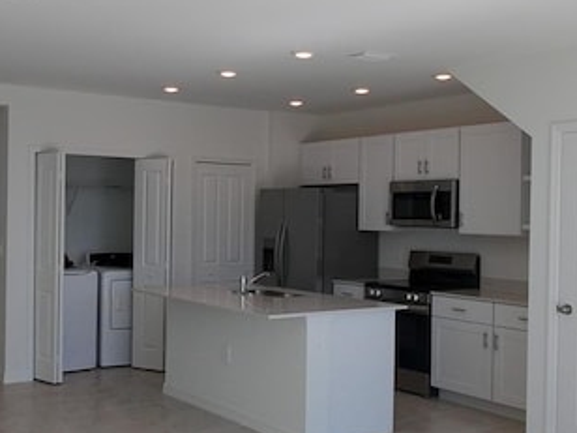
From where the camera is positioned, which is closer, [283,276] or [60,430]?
[60,430]

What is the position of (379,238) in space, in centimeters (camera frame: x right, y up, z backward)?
(81, -20, -751)

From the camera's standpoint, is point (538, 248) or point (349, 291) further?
point (349, 291)

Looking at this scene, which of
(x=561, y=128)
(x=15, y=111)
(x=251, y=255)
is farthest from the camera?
(x=251, y=255)

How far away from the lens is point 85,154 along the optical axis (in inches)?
265

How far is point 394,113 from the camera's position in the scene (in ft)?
24.4

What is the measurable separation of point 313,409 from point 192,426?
893mm

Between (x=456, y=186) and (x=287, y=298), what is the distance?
1739mm

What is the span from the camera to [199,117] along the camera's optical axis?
7411 millimetres

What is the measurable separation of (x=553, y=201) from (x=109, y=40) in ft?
8.90

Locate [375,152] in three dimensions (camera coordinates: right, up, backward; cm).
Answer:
(73, 54, -701)

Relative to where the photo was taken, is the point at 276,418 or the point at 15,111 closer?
the point at 276,418

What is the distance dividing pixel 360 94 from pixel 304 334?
2626mm

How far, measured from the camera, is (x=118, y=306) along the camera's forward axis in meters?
7.19

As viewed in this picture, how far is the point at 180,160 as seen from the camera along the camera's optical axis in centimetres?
729

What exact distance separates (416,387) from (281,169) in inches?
102

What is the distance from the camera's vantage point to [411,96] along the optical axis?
270 inches

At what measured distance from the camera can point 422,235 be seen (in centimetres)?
713

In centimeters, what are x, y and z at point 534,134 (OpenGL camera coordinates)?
(144, 48, -495)

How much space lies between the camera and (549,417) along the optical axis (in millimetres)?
4859

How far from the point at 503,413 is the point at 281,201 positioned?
2640 mm

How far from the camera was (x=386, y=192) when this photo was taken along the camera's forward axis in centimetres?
691

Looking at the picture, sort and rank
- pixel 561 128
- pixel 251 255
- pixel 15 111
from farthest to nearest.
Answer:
pixel 251 255, pixel 15 111, pixel 561 128
